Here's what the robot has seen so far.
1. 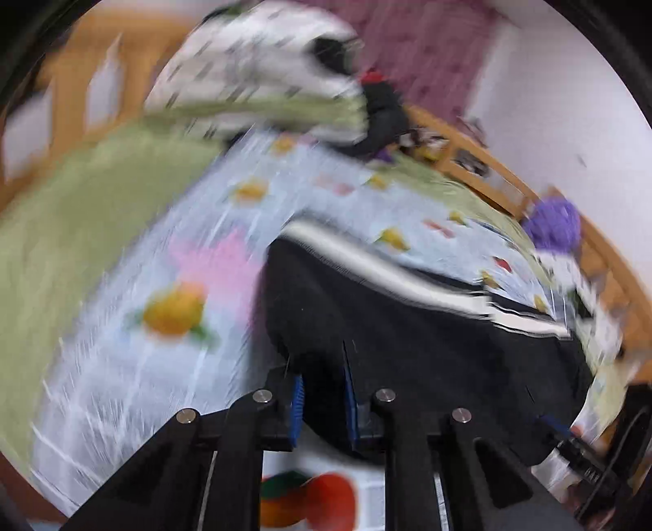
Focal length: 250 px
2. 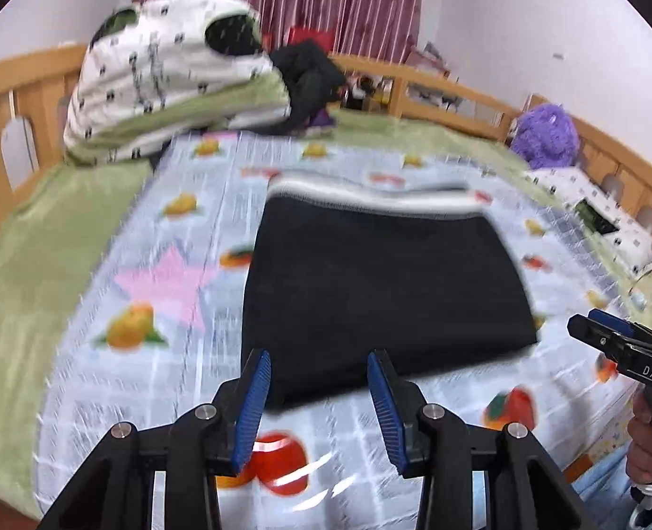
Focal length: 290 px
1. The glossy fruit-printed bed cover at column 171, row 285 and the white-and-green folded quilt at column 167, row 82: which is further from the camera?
Of the glossy fruit-printed bed cover at column 171, row 285 and the white-and-green folded quilt at column 167, row 82, the one sitting further away is the white-and-green folded quilt.
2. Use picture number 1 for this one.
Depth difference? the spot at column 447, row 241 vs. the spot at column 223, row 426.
From the viewpoint, the spot at column 447, row 241 is farther than the spot at column 223, row 426 by approximately 410 mm.
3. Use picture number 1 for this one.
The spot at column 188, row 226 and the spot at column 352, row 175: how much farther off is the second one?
The difference in camera distance, the spot at column 352, row 175 minus the spot at column 188, row 226, is 271 mm.
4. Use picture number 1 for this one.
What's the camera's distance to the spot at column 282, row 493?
Relative to the camera, the spot at column 282, row 493 sits at a depth of 116 mm.
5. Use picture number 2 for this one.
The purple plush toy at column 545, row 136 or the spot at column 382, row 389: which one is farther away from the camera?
When the purple plush toy at column 545, row 136 and the spot at column 382, row 389 are compared by camera distance, the farther is the purple plush toy at column 545, row 136.
